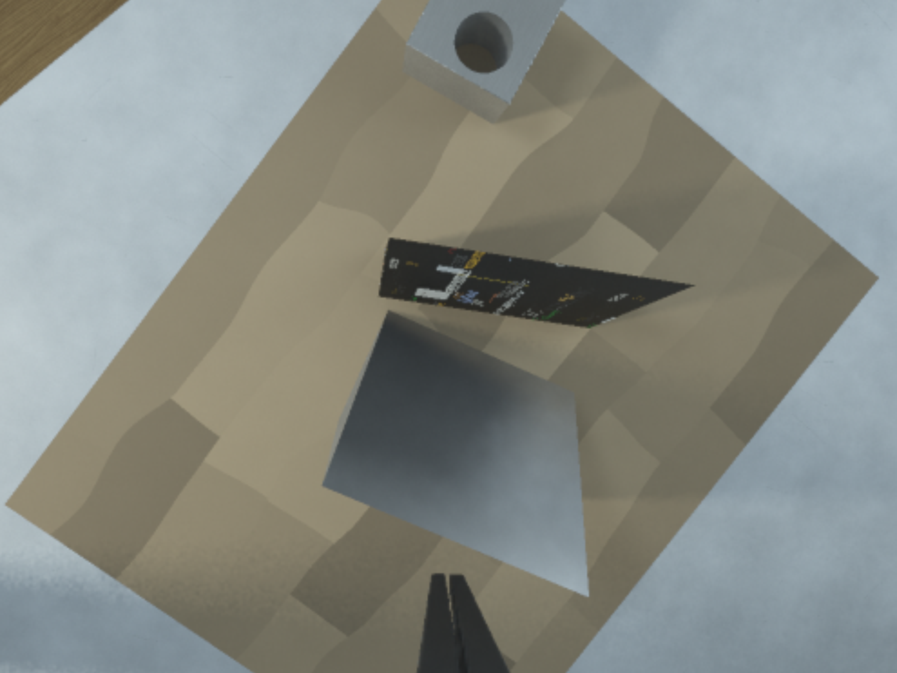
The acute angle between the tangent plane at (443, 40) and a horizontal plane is 0°.
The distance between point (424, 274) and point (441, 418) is 84 mm.
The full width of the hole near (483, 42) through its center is 35 mm.
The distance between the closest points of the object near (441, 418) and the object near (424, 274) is 8 mm.
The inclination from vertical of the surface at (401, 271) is 16°.
